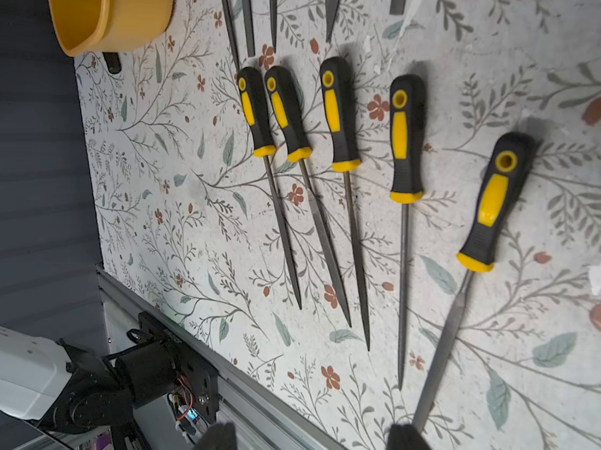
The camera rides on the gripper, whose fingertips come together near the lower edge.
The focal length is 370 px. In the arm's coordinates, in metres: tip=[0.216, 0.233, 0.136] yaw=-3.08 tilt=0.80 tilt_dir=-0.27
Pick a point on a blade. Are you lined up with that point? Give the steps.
Blade: pixel (314, 200)
Spot straight below the gripper: (496, 297)
Error right in the image ~ -0.122 m
Error up in the image ~ 0.035 m
Image right, in the arm's axes = (cos(yaw), sin(yaw)) = (cos(-3.08), sin(-3.08)) = (-0.998, -0.062)
Image up, in the arm's axes = (-sin(yaw), cos(yaw)) = (0.062, -0.998)
Move = error right * image right + error up * image up = -0.122 * (-0.998, -0.062) + 0.035 * (0.062, -0.998) = (0.124, -0.027) m
New position = tip + move = (0.216, 0.233) + (0.124, -0.027) = (0.340, 0.206) m
Distance to move = sqrt(0.124**2 + (-0.027)**2) = 0.127 m
Lined up (within 0.02 m)? 0.127 >= 0.02, so no
